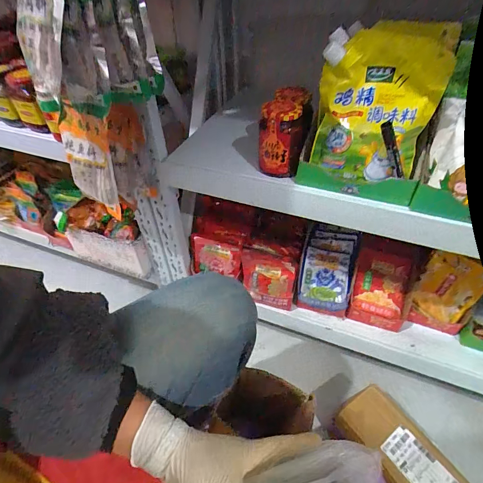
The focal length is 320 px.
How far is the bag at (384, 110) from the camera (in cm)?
42.5
